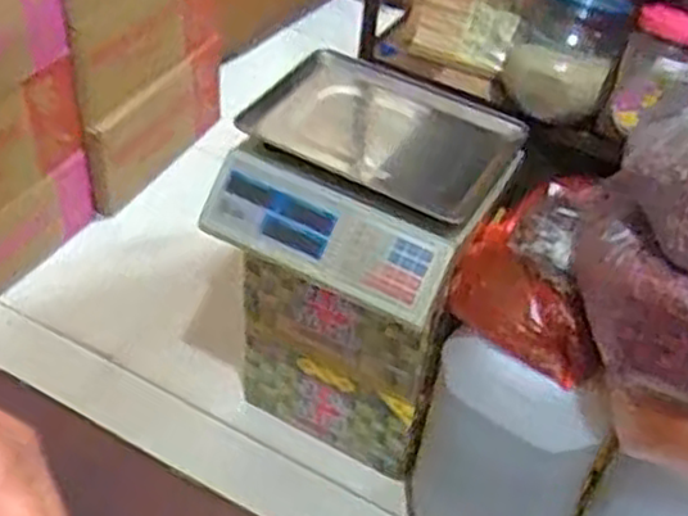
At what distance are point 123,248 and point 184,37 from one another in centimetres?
42.5

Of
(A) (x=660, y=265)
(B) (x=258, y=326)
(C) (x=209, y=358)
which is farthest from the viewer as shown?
(C) (x=209, y=358)

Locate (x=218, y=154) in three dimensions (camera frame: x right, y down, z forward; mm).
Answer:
(-261, -216, 1858)

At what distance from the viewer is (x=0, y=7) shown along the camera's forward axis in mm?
1305

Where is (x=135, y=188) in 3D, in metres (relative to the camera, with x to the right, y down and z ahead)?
(-0.422, -0.142, 1.803)

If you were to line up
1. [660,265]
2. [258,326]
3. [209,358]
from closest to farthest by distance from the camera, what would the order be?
[660,265], [258,326], [209,358]

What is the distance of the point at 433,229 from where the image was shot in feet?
3.510

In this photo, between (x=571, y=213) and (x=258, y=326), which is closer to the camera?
(x=571, y=213)

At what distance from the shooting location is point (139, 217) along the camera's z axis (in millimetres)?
1785

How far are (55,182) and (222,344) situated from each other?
41.8cm

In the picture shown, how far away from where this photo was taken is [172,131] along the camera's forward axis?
1.822 metres

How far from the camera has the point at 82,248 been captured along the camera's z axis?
1.735 m

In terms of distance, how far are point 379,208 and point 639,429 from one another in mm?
398

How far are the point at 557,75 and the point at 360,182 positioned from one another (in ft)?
1.060

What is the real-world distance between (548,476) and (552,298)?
0.841ft

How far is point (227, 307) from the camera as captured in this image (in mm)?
1676

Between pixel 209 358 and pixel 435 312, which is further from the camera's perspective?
pixel 209 358

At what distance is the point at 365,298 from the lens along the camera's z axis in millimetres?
1098

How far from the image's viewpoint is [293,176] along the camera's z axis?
1.119 metres

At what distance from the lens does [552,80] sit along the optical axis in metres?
1.209

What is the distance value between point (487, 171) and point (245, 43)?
1676 millimetres

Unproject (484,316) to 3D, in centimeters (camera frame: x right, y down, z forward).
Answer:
(17.3, 7.2, 109.7)

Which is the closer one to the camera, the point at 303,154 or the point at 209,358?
the point at 303,154
